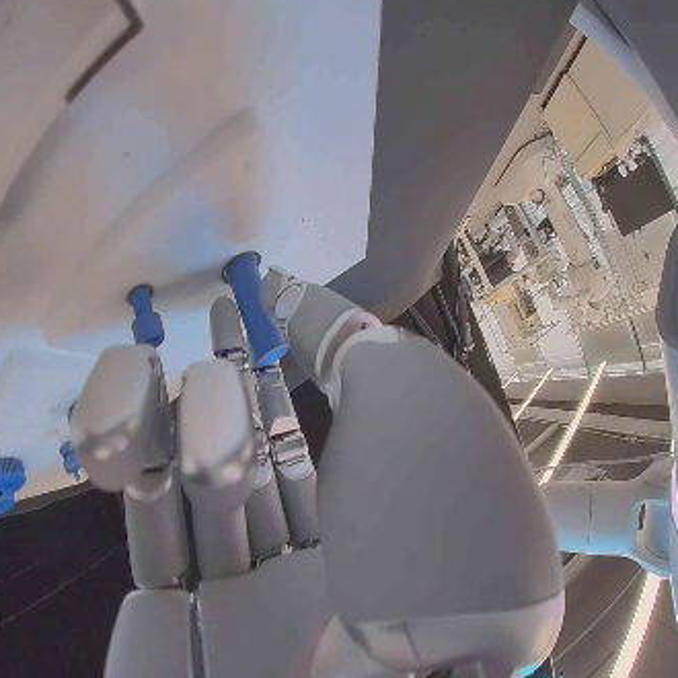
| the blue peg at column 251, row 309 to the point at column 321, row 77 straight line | 83mm |
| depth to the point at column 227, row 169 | 90mm |
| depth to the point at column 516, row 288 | 2772mm |
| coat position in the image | coat not found |
